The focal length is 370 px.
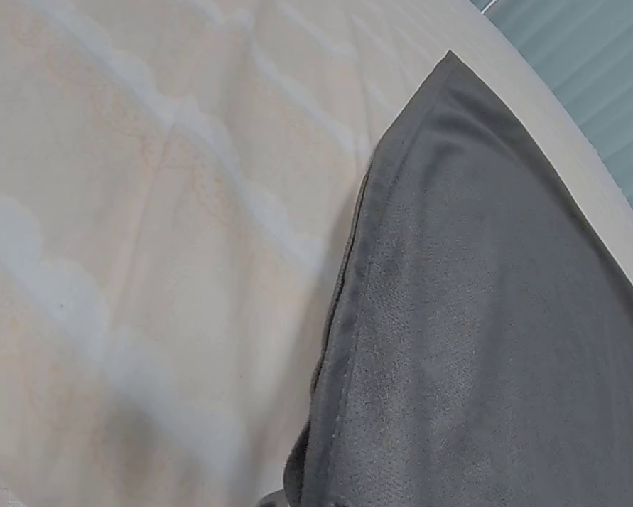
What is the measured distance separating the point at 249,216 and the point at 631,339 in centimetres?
43.7

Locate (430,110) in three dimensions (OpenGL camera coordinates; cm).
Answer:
(8.1, 10.3, -25.6)

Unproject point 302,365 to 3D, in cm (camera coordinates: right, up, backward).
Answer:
(-0.5, -3.7, -11.8)

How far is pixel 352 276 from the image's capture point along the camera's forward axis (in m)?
0.142

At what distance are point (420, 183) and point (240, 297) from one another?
0.422 feet

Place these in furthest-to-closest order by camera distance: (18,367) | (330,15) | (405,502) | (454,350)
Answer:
(330,15), (454,350), (405,502), (18,367)

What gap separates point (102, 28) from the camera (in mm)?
136

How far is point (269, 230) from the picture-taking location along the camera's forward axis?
0.134 meters

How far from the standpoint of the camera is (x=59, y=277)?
88 millimetres

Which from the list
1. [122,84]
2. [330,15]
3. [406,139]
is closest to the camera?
[122,84]

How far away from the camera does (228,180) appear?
13.3 cm

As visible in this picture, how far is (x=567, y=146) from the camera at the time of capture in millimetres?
634

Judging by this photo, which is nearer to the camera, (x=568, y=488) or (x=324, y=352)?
(x=324, y=352)

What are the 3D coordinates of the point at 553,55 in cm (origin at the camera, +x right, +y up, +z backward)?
(92.1, 79.8, -124.0)

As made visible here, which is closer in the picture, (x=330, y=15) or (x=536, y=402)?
(x=536, y=402)

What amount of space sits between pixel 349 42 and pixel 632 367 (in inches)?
15.71

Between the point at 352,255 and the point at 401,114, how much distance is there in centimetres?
13.2

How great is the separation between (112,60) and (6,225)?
0.083m

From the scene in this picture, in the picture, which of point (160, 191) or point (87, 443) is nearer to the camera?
point (87, 443)

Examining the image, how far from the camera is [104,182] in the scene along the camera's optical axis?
0.350 ft

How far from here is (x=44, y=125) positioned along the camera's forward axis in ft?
0.338

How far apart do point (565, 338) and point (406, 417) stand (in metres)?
0.179

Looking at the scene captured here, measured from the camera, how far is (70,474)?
0.074 metres
